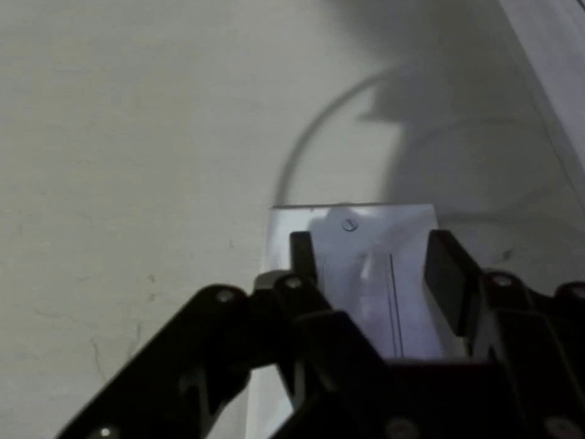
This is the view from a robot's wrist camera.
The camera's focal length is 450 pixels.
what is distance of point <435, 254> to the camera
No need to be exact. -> Approximately 16 centimetres
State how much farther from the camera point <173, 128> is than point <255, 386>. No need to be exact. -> Approximately 10 centimetres
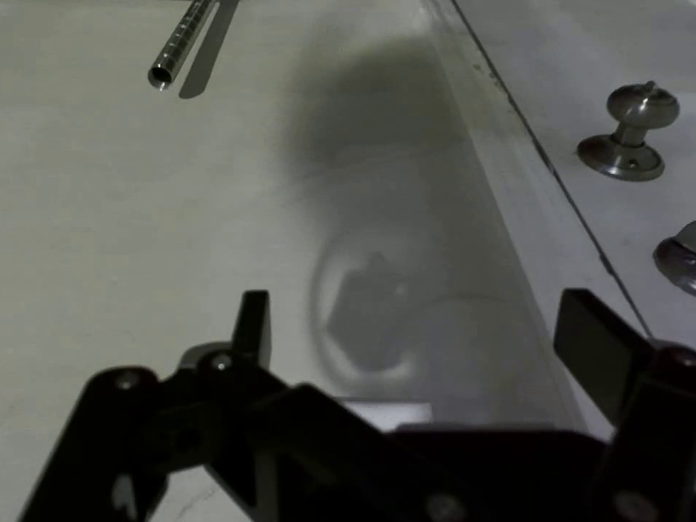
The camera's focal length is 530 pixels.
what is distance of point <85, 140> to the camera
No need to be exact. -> Approximately 45 centimetres
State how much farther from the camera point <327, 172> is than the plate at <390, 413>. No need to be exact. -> Approximately 17 centimetres
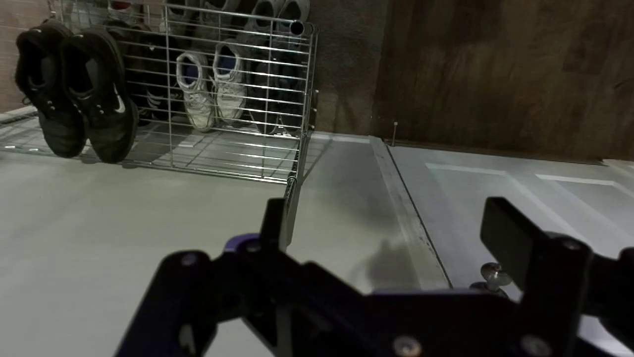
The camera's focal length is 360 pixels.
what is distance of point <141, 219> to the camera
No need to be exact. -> Approximately 79 centimetres
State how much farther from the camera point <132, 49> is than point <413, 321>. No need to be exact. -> Approximately 106 centimetres
